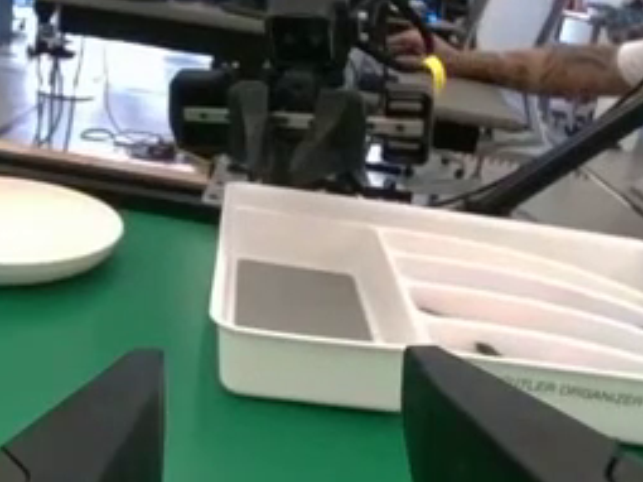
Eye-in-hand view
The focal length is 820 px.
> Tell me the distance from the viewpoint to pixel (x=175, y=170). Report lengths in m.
0.90
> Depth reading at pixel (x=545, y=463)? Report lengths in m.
0.08
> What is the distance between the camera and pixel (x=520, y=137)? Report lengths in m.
1.34
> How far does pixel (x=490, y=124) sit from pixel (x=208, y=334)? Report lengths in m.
0.88
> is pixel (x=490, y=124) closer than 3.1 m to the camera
Yes.
